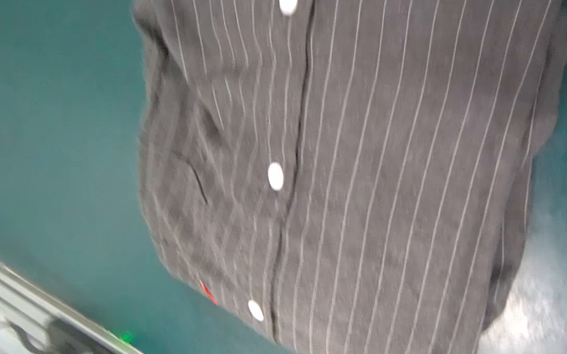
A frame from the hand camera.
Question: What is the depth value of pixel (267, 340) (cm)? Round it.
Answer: Its depth is about 29 cm.

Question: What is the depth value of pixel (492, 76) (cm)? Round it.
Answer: Its depth is about 14 cm.

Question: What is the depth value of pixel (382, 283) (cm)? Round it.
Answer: Its depth is about 18 cm.

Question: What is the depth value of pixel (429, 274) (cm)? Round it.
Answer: Its depth is about 17 cm.

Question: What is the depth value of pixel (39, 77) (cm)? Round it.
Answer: Its depth is about 39 cm.

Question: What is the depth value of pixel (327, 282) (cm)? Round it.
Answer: Its depth is about 19 cm.

